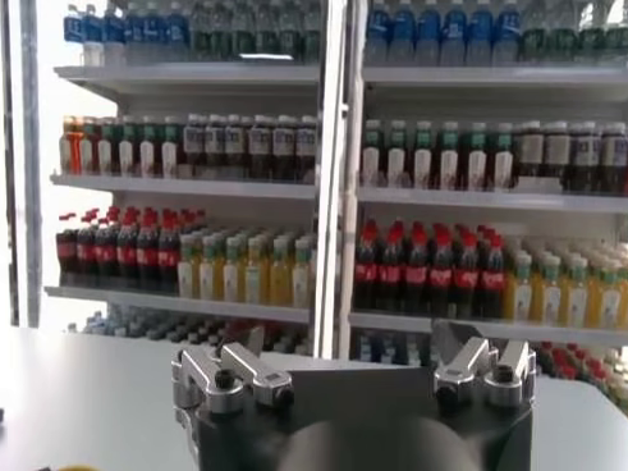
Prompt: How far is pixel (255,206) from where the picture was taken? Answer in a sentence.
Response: Pixel (255,206) sits about 1.60 m away.

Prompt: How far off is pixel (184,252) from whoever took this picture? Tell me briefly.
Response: Around 1.32 m.

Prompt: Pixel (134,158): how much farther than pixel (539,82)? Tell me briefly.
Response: Around 0.26 m deeper.

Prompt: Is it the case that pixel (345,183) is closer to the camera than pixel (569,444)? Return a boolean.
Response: false

